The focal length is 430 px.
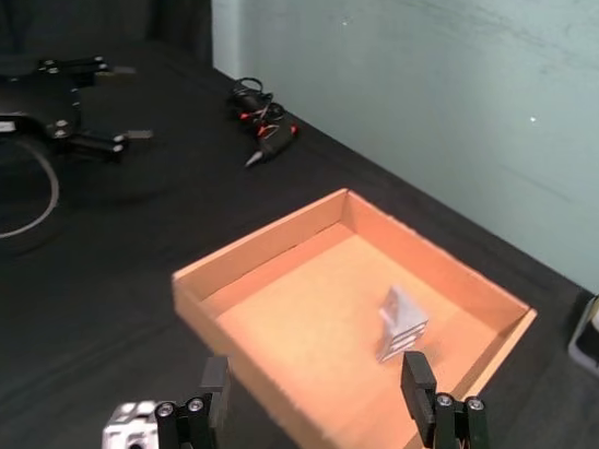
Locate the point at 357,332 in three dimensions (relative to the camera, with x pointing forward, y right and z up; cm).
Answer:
(34.6, 4.6, -8.6)

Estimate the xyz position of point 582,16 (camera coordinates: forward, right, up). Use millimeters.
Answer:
(573, 372, 274)

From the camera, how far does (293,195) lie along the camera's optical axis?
0.482 m

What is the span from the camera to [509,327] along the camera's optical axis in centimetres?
36.3

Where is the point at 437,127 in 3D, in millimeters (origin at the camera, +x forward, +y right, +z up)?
(776, 247, 174)

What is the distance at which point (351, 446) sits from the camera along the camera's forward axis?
0.907 ft

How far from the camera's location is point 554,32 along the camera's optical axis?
0.599 meters

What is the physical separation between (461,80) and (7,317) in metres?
0.703

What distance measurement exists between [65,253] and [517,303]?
1.240 feet

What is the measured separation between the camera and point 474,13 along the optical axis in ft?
2.176

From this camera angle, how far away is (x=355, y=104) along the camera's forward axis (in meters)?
0.888

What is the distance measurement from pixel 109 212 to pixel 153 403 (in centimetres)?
21.0

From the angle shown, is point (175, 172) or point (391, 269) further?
point (175, 172)

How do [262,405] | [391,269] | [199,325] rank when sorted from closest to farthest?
[262,405], [199,325], [391,269]

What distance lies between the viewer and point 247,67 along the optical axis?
1095mm

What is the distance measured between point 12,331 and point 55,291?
42 mm

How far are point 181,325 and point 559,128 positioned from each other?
0.605 meters

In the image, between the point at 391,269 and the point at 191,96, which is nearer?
the point at 391,269

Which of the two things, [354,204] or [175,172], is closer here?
[354,204]

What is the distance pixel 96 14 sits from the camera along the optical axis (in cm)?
78.0

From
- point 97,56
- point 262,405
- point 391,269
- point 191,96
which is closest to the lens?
point 262,405

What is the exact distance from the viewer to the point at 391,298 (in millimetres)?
350

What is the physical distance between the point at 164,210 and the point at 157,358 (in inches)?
6.66
